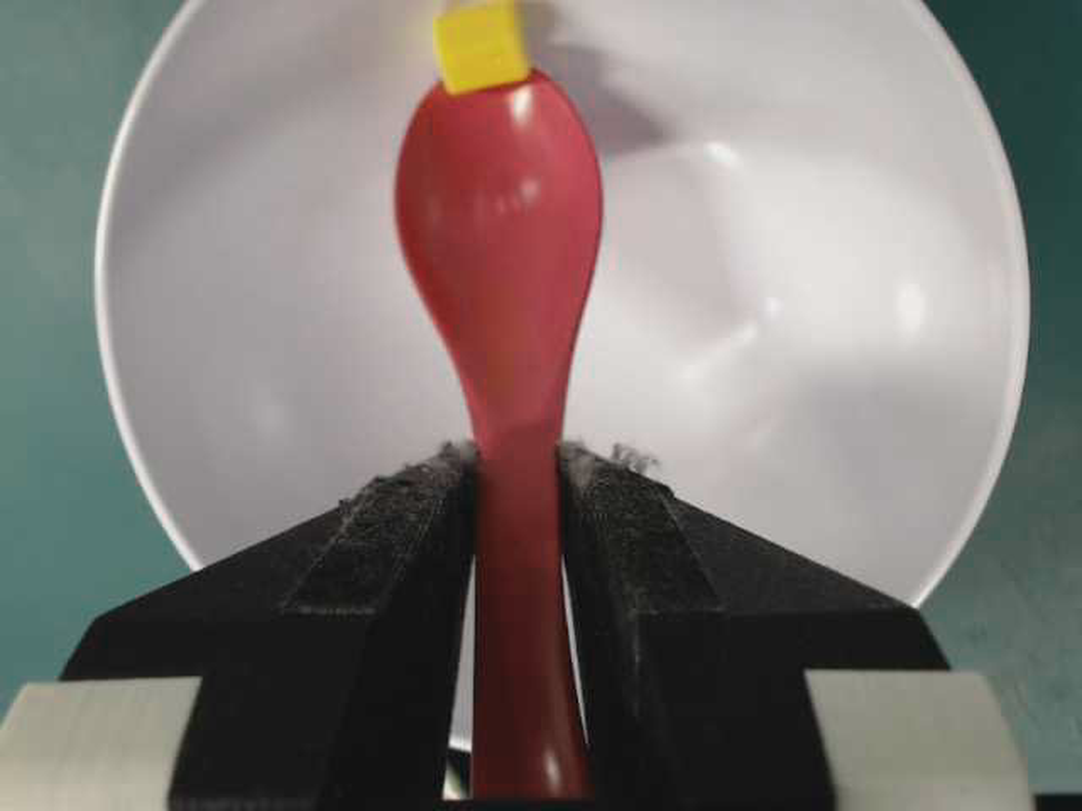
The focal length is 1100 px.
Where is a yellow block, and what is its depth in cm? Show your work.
Position in the image: (479, 38)
Endpoints: (437, 55), (521, 38)
Span in pixels = √((521 − 437)² + (55 − 38)²) = 86 px
True span ≈ 1.4 cm
Distance = focal length × true span / span in pixels = 1100 × 1.4 / 86 = 17.9 cm
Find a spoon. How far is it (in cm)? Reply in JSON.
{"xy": [516, 303], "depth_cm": 17.5}
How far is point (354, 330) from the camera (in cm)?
23.2
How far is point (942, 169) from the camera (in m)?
0.175
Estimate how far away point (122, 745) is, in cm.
7.2
